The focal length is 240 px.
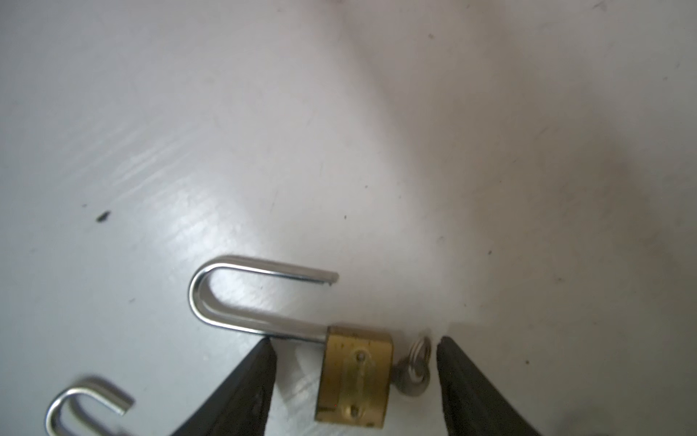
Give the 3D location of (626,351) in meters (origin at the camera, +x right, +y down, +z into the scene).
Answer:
(0.119, 0.058, 0.108)

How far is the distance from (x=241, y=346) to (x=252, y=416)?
24 millimetres

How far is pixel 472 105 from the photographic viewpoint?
0.099 metres

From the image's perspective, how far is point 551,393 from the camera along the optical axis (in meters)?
0.106

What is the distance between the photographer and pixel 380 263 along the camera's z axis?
9.9cm

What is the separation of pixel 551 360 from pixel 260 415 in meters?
0.120

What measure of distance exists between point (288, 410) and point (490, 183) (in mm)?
120

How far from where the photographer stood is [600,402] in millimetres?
108

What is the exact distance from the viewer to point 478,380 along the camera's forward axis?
0.072 meters

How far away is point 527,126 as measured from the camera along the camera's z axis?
101mm

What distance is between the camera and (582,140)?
0.103m

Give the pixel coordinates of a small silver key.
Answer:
[413, 371]

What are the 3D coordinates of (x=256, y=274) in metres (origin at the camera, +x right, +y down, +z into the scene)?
(-0.040, 0.023, 0.096)

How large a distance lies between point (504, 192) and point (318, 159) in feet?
0.253

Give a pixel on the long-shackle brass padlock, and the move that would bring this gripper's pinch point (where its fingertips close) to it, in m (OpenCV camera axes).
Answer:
(354,380), offset (0.000, 0.008, -0.005)

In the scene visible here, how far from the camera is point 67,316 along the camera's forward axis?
0.304ft
